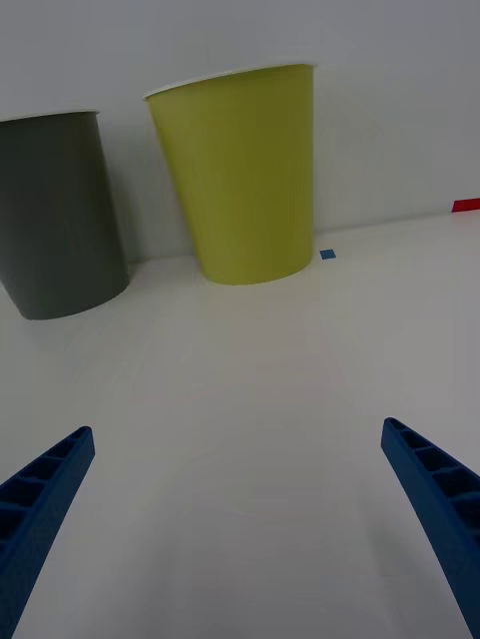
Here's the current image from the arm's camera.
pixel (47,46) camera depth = 51 cm
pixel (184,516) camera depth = 21 cm
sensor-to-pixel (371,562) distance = 18 cm
